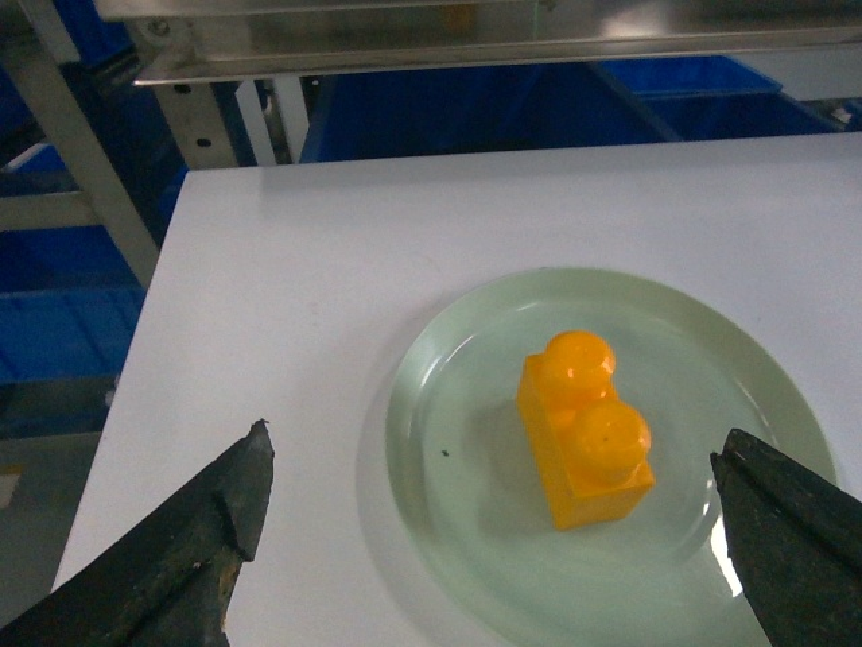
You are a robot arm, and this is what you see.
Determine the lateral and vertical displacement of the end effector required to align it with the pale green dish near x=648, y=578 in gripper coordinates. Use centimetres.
right by 7.0 centimetres; down by 11.5 centimetres
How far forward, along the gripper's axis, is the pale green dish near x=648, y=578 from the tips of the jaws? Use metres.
0.055 metres
